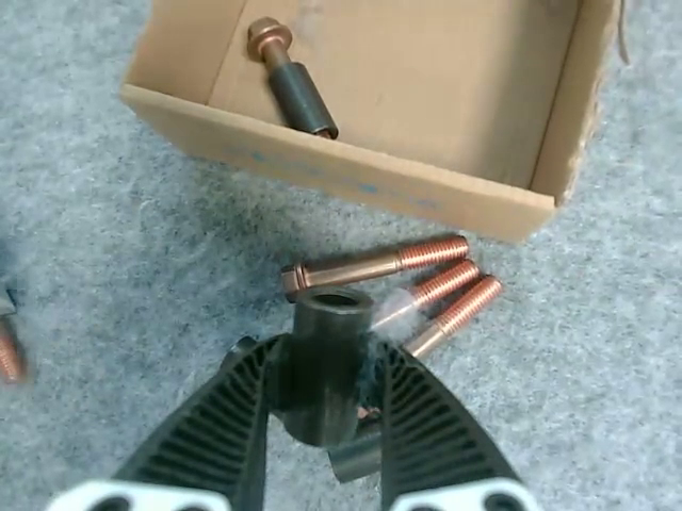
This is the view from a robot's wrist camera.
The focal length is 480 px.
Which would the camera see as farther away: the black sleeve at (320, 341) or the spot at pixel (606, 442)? the spot at pixel (606, 442)
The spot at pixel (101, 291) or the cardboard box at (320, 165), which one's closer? the cardboard box at (320, 165)
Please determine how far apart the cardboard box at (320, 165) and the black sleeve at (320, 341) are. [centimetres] 7.6 centimetres
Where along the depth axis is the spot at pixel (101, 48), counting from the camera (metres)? 0.232 metres
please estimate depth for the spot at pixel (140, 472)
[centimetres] 7.8 centimetres
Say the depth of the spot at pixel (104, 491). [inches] 2.7 inches
